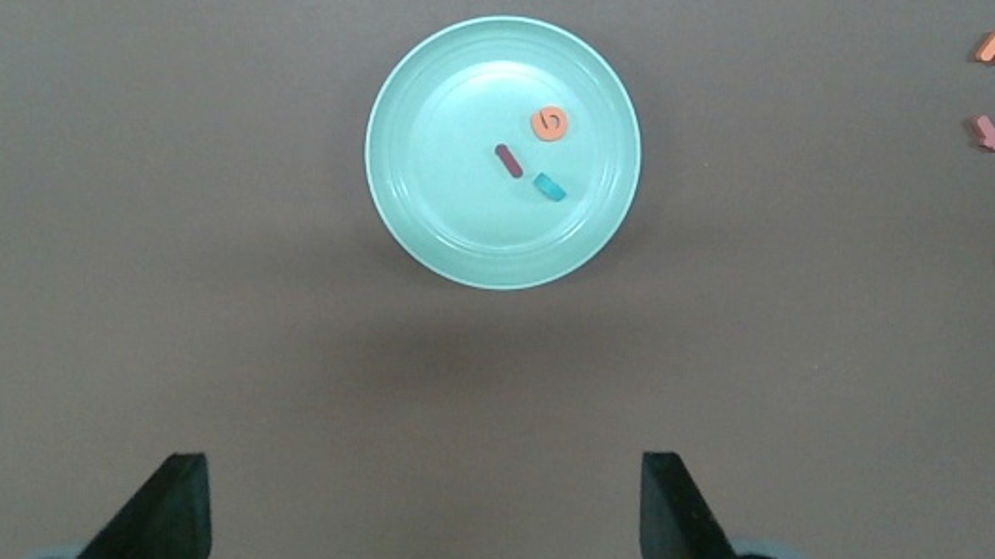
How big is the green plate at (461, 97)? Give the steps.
Actual size ≈ 19.7 cm
Opposite edges: (365, 152), (639, 152)
Size in pixels = 639 - 365 = 274 px
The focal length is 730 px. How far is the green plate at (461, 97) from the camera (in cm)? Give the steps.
Distance from the camera = focal length * actual size / size in pixels = 730 * 19.7 / 274 = 52.5 cm
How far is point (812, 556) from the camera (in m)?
0.598
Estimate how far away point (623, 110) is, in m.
0.521
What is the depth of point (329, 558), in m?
0.604
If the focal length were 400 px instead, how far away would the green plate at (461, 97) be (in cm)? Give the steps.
Distance from the camera = focal length * actual size / size in pixels = 400 * 19.7 / 274 = 28.8 cm
